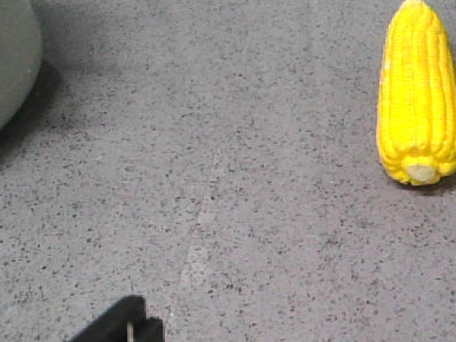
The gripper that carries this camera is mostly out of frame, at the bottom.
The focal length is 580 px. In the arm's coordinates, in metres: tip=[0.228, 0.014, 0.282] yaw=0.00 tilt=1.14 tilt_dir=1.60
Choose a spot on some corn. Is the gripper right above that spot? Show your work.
Corn: pixel (418, 123)
Spot straight below the gripper: below the picture
Offset right in the picture ≈ 0.050 m
Offset up in the picture ≈ 0.200 m
Picture right, in the arm's axes = (cos(yaw), sin(yaw)) = (cos(0.00), sin(0.00)) = (1.000, 0.000)
Picture up, in the arm's axes = (-sin(yaw), cos(yaw)) = (0.000, 1.000)
Move = offset right × picture right + offset up × picture up = 0.050 × (1.000, 0.000) + 0.200 × (0.000, 1.000) = (0.050, 0.200) m
Target = tip + move = (0.228, 0.014) + (0.050, 0.200) = (0.278, 0.214) m
Distance to move = √(0.050² + 0.200²) = 0.206 m
Lined up (within 0.02 m)? 0.206 ≥ 0.02, so no
